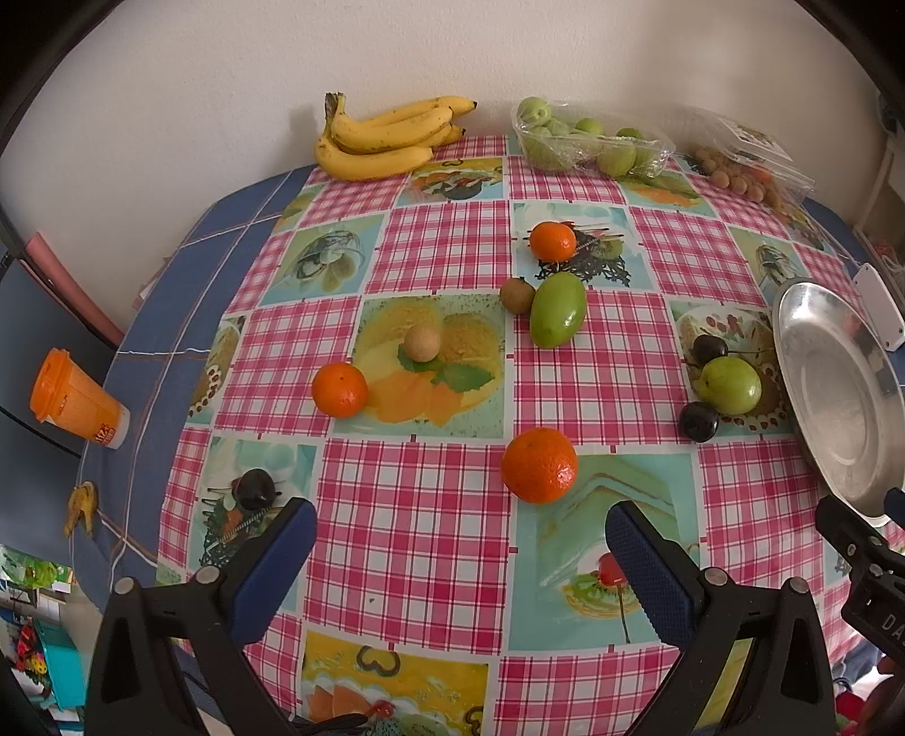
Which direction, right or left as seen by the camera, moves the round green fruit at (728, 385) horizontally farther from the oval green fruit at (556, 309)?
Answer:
Right
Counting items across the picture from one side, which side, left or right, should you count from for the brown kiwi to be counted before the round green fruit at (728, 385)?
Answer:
Left
